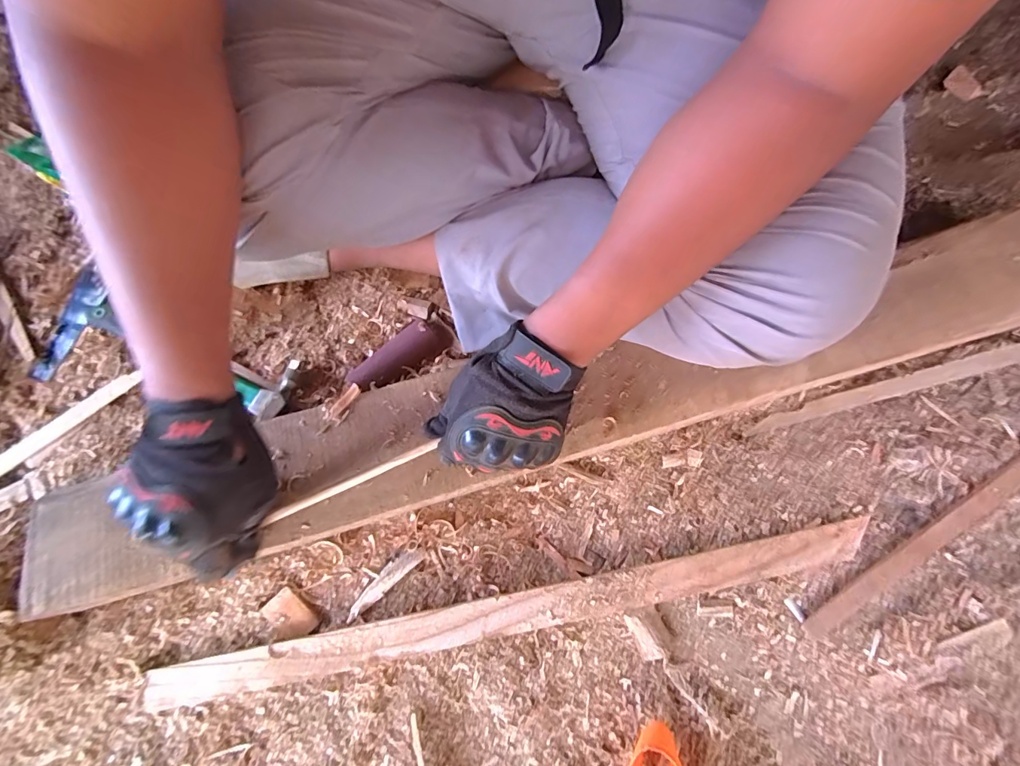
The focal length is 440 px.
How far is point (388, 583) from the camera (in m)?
0.450
